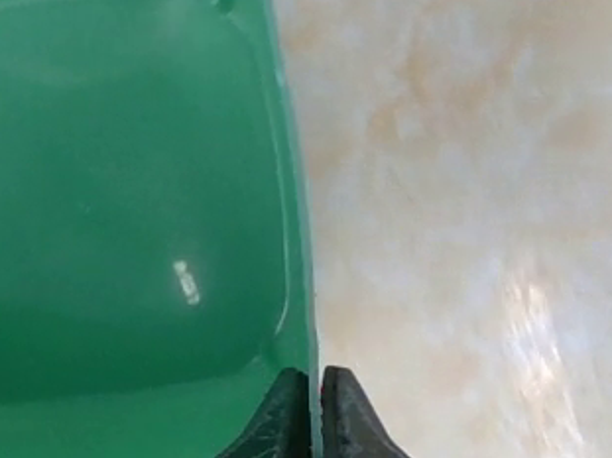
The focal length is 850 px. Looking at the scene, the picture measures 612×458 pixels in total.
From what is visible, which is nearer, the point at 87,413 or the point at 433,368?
the point at 87,413

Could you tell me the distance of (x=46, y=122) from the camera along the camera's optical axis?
1.083 ft

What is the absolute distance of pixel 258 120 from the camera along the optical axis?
0.336 m

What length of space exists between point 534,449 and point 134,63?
23.1 centimetres

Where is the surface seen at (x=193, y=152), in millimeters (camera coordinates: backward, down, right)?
(-334, -29, -43)

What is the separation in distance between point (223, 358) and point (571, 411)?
6.02 inches

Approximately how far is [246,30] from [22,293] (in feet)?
0.440

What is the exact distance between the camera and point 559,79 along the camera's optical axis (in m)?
0.363

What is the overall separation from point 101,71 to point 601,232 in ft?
0.710

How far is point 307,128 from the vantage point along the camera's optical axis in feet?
1.205

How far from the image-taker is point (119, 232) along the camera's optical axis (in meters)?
0.333

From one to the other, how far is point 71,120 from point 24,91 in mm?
20

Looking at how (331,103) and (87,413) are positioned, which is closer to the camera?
(87,413)

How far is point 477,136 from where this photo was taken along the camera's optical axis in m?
0.364

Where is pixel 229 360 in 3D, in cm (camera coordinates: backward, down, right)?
(-33.8, 5.3, -3.0)

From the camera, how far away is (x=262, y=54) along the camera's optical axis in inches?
13.25

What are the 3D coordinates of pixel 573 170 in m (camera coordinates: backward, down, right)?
(-0.362, -0.025, 0.115)

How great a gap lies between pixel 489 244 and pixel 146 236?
144 millimetres

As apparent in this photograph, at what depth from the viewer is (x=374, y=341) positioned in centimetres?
36.6

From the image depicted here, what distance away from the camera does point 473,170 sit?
0.364 metres
